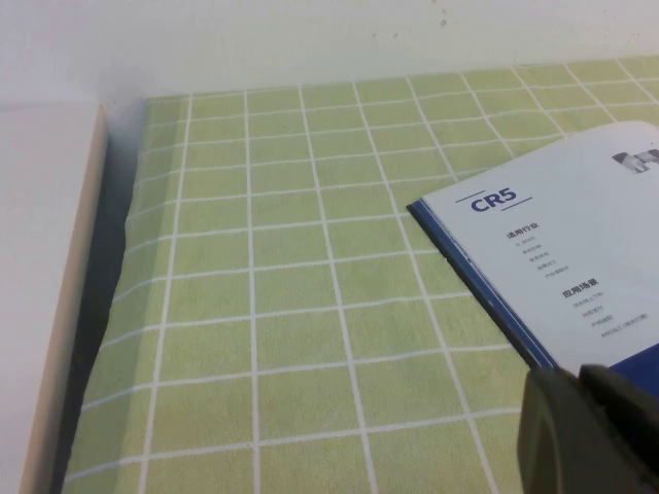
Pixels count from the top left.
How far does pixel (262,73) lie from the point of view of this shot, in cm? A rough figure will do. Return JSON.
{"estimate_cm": 61}
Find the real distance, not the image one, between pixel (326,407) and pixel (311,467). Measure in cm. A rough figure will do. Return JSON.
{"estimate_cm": 3}
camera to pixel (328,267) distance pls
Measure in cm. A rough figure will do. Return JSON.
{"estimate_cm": 40}
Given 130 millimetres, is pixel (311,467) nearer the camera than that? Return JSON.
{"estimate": false}
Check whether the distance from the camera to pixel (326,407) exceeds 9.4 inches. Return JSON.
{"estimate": true}
